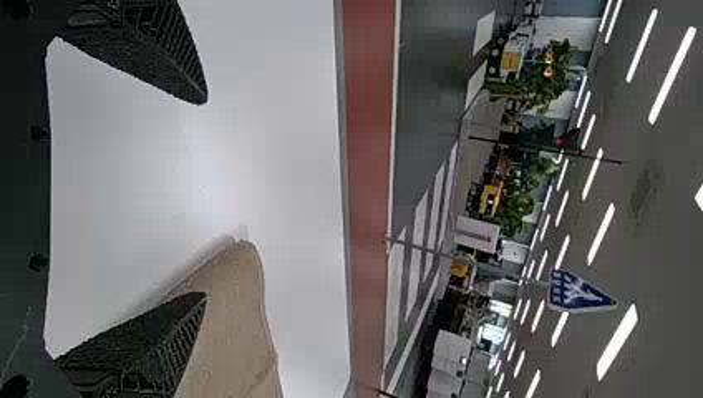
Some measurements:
Seen from the camera, the surface at (88, 77) lies at a depth of 0.21 meters.
The depth of the surface at (390, 375) is 5.44 meters.
The surface at (627, 320) has a depth from the camera of 4.09 meters.
The straight-line distance between the surface at (692, 153) and the surface at (552, 169) is 7.09 meters.
Comparing the surface at (552, 169) with the surface at (692, 153), the object at greater depth is the surface at (552, 169).
The surface at (88, 77) and the surface at (604, 188) sit about 7.94 meters from each other.
The range from the camera to the surface at (604, 188) is 6.54 meters.
The distance from the camera to the surface at (619, 198) is 5.69 meters.
